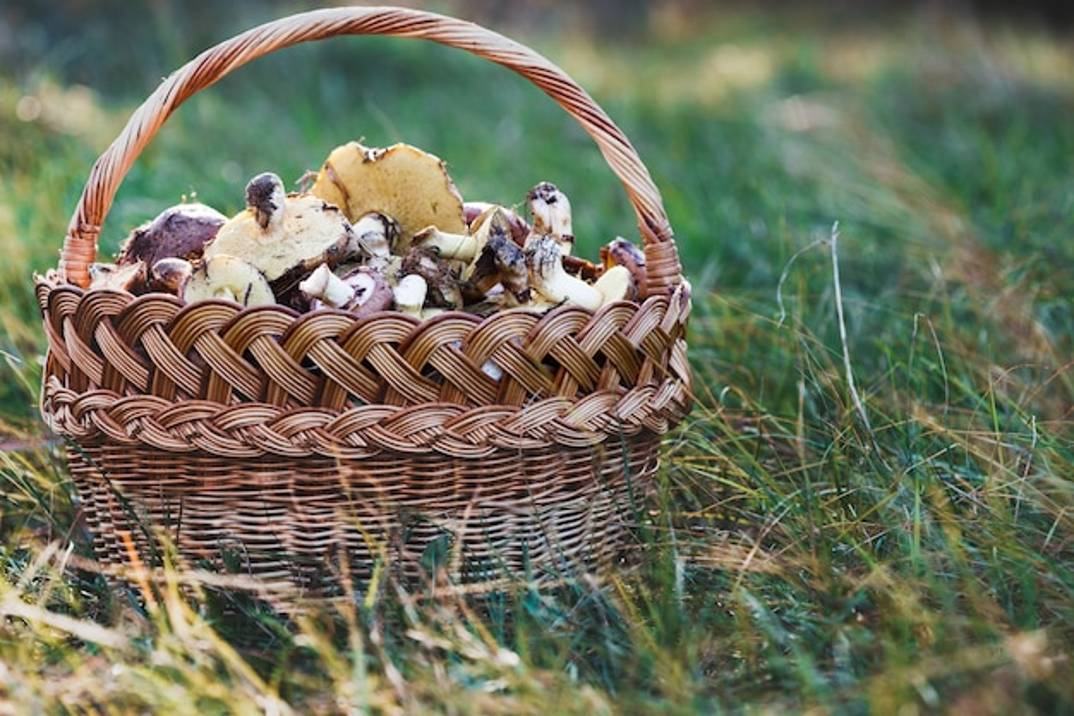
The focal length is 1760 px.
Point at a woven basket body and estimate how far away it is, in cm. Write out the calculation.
Location: (361, 395)
Endpoints: (42, 390), (685, 395)
Apparent size = sqrt((685 - 42)^2 + (395 - 390)^2) = 643 px
Physical size: about 36.9 cm
Distance = focal length * physical size / apparent size = 1760 * 36.9 / 643 = 101.0 cm
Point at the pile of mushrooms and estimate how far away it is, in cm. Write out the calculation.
Location: (373, 246)
Endpoints: (95, 266), (640, 251)
Apparent size = sqrt((640 - 95)^2 + (266 - 251)^2) = 545 px
Physical size: about 33.5 cm
Distance = focal length * physical size / apparent size = 1760 * 33.5 / 545 = 108.2 cm
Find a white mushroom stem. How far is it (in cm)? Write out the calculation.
Location: (558, 277)
Endpoints: (529, 246), (591, 309)
Apparent size = sqrt((591 - 529)^2 + (309 - 246)^2) = 88 px
Physical size: about 5.4 cm
Distance = focal length * physical size / apparent size = 1760 * 5.4 / 88 = 108.0 cm
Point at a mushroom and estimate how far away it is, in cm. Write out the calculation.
Location: (392, 186)
Endpoints: (321, 167), (462, 205)
Apparent size = sqrt((462 - 321)^2 + (205 - 167)^2) = 146 px
Physical size: about 9.3 cm
Distance = focal length * physical size / apparent size = 1760 * 9.3 / 146 = 112.1 cm
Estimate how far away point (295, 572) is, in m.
1.018
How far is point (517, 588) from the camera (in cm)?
100.1
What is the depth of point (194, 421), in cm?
98.5
